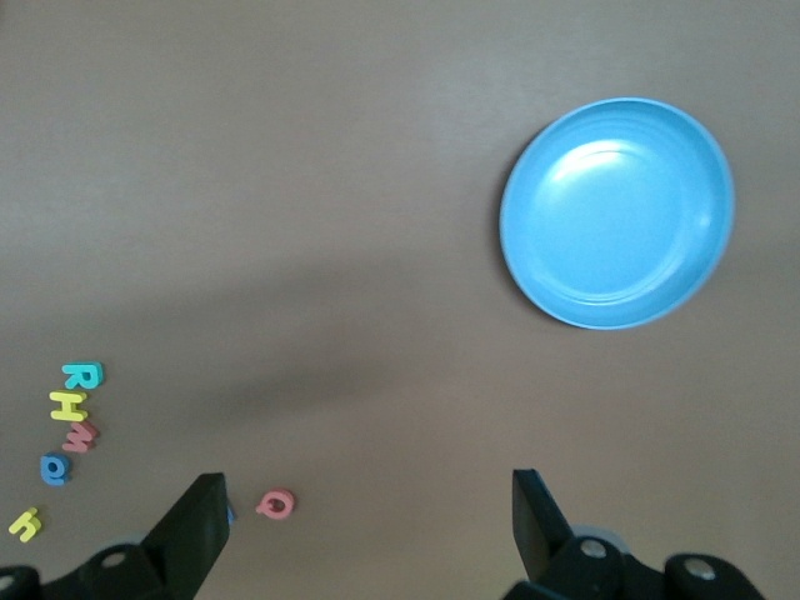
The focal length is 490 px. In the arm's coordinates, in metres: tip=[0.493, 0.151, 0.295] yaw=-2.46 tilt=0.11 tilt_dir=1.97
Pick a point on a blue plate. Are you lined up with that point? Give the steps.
Blue plate: at (616, 214)
Going straight down, the gripper lands at: (397, 294)
Error right in the picture ≈ 0.198 m
Error up in the picture ≈ 0.073 m
Picture right, in the arm's axes = (cos(yaw), sin(yaw)) = (cos(-2.46), sin(-2.46)) = (-0.777, -0.630)
Picture up, in the arm's axes = (-sin(yaw), cos(yaw)) = (0.630, -0.777)
Move = error right × picture right + error up × picture up = 0.198 × (-0.777, -0.630) + 0.073 × (0.630, -0.777) = (-0.108, -0.181) m
Goal = tip + move = (0.493, 0.151) + (-0.108, -0.181) = (0.385, -0.030) m
Distance to move = √((-0.108)² + (-0.181)²) = 0.211 m
Lined up (within 0.02 m)? 0.211 ≥ 0.02, so no
